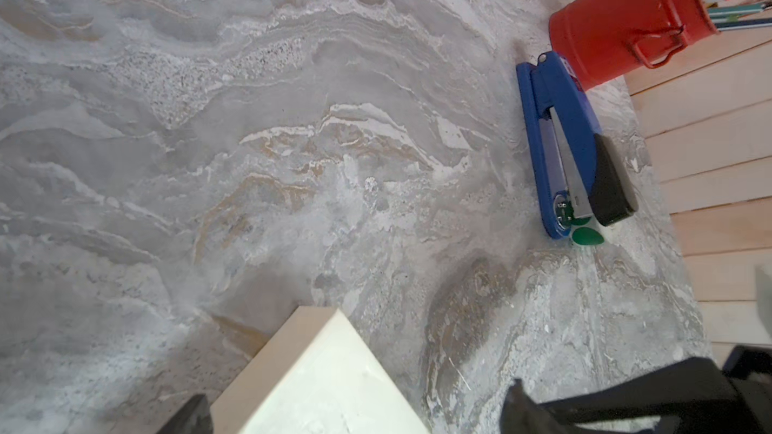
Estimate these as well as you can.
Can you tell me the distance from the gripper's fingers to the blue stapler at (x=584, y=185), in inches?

10.9 inches

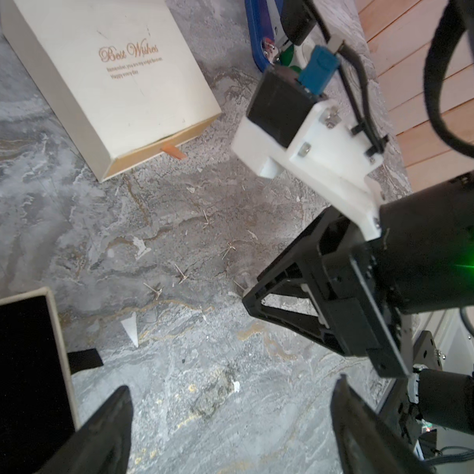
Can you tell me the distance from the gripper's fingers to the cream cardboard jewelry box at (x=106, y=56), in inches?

6.7 inches

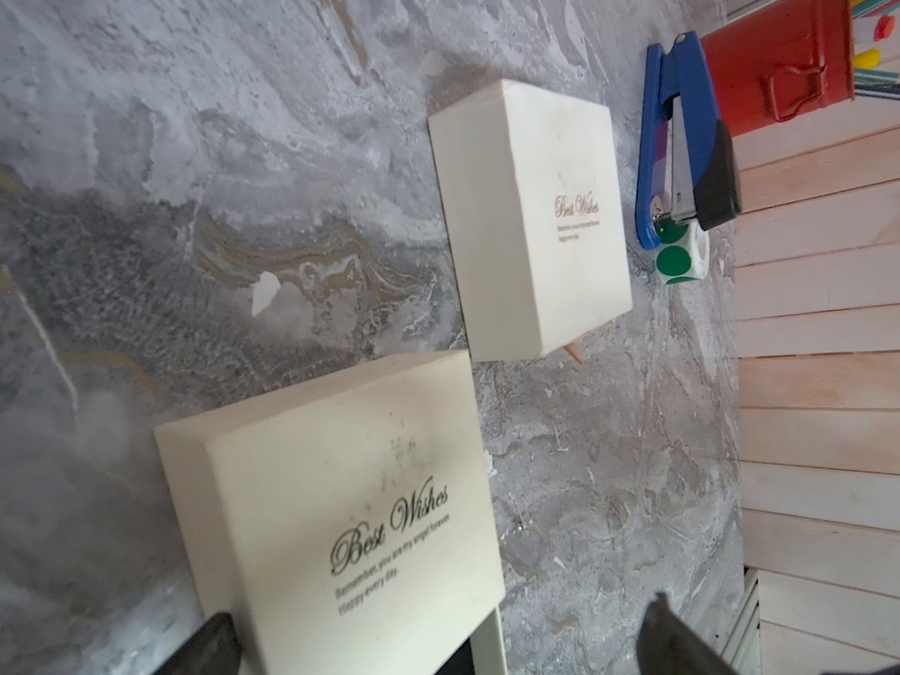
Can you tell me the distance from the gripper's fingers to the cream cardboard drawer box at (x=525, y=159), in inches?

5.5 inches

